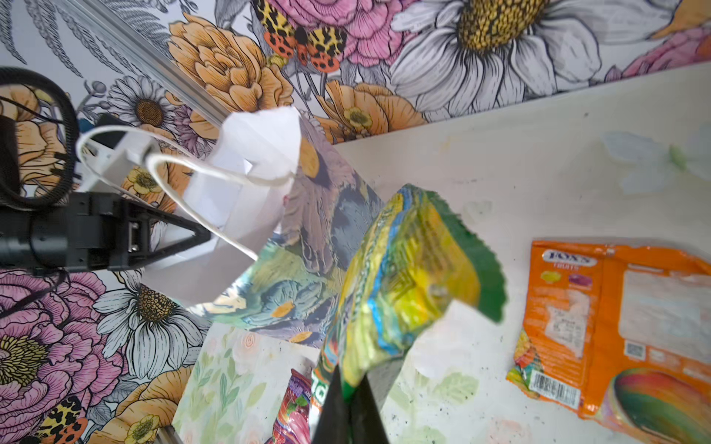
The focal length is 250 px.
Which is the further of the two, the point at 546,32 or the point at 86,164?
the point at 546,32

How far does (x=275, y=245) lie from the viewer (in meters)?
0.169

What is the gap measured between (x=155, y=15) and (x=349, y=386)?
25.71 inches

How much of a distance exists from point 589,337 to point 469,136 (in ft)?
0.975

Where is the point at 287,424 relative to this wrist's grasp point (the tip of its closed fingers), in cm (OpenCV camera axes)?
(-8.9, 20.8, 26.3)

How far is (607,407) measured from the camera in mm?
204

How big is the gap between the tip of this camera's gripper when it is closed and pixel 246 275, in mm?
103

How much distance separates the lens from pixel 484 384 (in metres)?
0.278

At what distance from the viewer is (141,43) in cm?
50.8

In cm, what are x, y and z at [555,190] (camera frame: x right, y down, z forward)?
(25.8, -4.8, 31.1)

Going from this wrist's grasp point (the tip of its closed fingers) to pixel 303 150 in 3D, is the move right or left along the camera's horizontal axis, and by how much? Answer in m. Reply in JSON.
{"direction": "left", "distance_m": 0.035}

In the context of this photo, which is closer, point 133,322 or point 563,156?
point 563,156

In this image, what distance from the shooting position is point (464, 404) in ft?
0.923

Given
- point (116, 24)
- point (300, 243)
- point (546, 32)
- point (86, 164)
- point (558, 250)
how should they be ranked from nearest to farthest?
point (300, 243) < point (86, 164) < point (558, 250) < point (546, 32) < point (116, 24)

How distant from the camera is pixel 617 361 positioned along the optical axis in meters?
0.210

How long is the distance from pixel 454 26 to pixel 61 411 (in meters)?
0.893

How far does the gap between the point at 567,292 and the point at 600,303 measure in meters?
0.024

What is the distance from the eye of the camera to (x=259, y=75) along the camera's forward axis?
1.655 ft

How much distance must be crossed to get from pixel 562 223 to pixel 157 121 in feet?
2.493

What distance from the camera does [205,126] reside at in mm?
629

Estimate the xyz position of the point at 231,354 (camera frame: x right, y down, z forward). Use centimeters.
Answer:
(-25.3, 24.6, 53.5)

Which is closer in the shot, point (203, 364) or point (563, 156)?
point (563, 156)

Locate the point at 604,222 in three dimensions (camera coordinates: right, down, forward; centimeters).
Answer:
(28.1, -1.0, 27.3)

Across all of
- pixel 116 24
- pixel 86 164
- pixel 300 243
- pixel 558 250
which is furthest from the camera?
pixel 116 24

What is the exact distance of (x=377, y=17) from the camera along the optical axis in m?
0.346

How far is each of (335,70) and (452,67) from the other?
196 millimetres

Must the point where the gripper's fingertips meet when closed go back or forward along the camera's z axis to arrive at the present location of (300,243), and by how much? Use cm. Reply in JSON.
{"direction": "forward", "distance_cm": 9.3}
